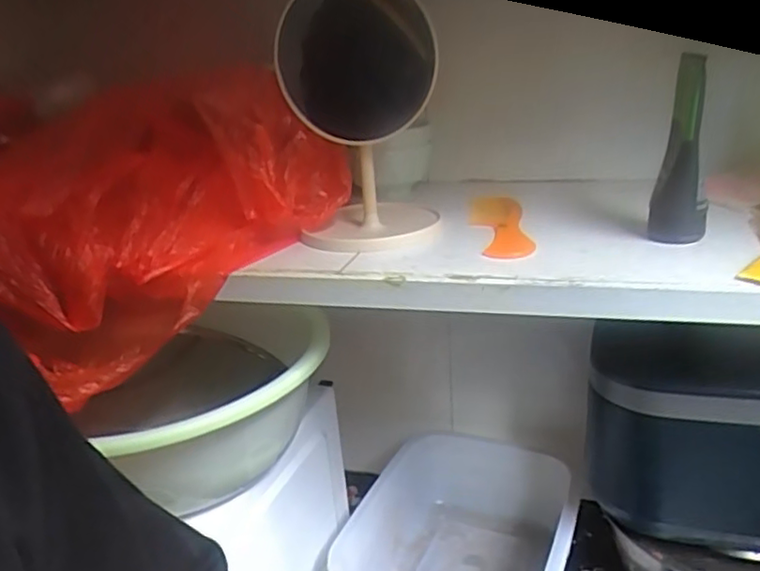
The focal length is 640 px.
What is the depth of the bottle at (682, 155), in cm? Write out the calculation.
Edges: (693, 52), (673, 244)
Physical size ~ 12.6 cm
Size in pixels = sqrt((693 - 673)**2 + (244 - 52)**2) = 193 px
Depth = focal length * physical size / size in pixels = 640 * 12.6 / 193 = 41.8 cm
